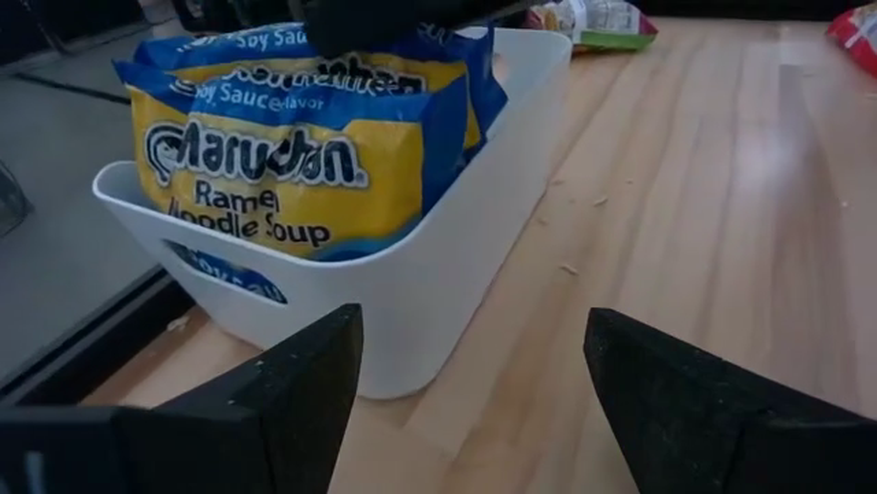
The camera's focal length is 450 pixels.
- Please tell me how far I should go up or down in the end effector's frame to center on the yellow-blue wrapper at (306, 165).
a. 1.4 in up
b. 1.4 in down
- a. 1.4 in up
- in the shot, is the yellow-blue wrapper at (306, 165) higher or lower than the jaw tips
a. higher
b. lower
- a. higher
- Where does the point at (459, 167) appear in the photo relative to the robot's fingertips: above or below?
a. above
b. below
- a. above
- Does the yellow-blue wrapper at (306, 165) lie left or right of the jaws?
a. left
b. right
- a. left
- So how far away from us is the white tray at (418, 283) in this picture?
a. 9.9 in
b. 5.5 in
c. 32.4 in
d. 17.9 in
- b. 5.5 in
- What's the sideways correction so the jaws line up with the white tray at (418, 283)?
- 0.7 in to the left
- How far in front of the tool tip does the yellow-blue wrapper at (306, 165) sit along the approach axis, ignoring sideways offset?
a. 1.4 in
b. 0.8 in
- a. 1.4 in
